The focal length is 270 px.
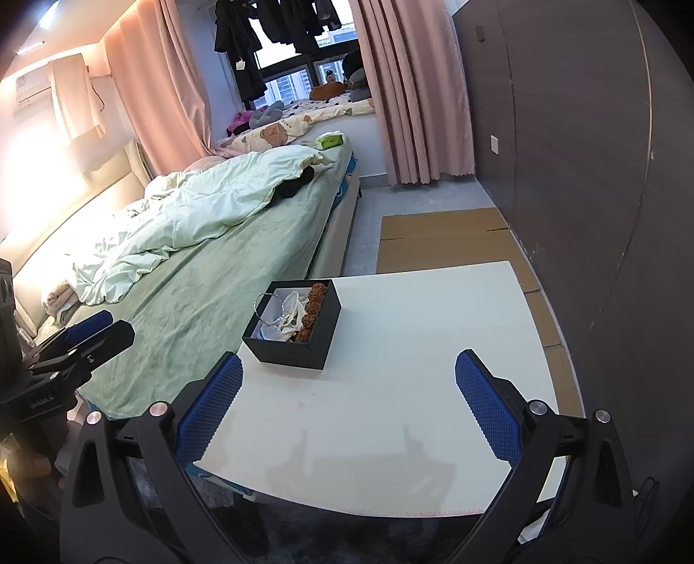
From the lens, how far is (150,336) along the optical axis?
47.8cm

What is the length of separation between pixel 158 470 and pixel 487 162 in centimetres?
173.1

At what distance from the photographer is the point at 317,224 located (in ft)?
2.747

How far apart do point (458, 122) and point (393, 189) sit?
67.0cm

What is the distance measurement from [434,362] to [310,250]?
21.40 inches

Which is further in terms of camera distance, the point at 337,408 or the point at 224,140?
the point at 224,140

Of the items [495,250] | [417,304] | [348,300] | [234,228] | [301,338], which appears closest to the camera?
[301,338]

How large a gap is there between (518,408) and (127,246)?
3.978ft

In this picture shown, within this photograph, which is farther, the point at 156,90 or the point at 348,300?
the point at 156,90

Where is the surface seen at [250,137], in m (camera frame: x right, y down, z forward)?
(-0.749, -1.076, 1.740)

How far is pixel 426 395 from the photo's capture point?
281mm

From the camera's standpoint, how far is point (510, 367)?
0.268 m

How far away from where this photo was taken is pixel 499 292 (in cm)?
35.9

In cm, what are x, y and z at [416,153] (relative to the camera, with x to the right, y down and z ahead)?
(44.0, -80.4, 155.1)

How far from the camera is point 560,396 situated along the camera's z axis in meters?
0.537

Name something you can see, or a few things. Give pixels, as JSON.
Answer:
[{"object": "thin silver hoop", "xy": [271, 310]}]

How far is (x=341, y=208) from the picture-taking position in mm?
1175

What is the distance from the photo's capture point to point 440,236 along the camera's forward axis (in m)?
1.263
